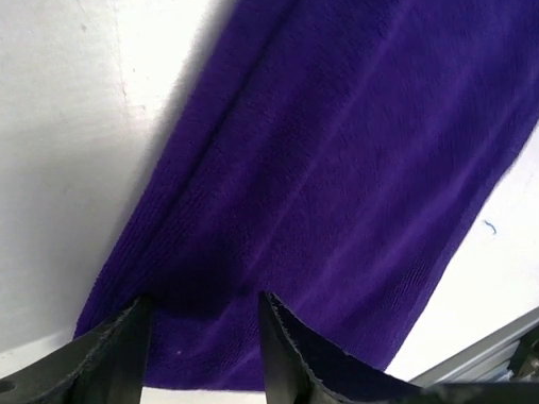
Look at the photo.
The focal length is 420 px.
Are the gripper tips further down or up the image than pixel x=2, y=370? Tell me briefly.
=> In the image, the gripper tips appear further up.
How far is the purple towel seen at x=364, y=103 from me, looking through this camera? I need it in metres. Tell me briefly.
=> Close to 0.149 m.
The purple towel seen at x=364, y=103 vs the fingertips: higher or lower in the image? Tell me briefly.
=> In the image, the purple towel seen at x=364, y=103 appears higher than the fingertips.
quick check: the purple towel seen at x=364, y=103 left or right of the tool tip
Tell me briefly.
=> Right, no doubt.
